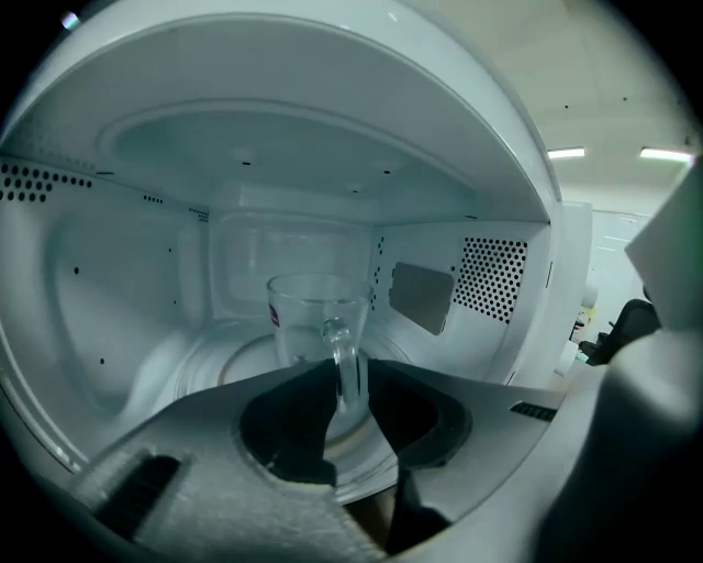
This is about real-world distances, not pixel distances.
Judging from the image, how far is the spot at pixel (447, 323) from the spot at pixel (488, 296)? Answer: 2.1 inches
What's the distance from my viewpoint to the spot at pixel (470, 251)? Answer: 5.5 inches
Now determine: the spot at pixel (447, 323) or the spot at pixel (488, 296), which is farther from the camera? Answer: the spot at pixel (447, 323)
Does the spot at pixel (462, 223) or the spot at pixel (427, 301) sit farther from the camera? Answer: the spot at pixel (427, 301)
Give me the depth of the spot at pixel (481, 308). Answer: 5.0 inches
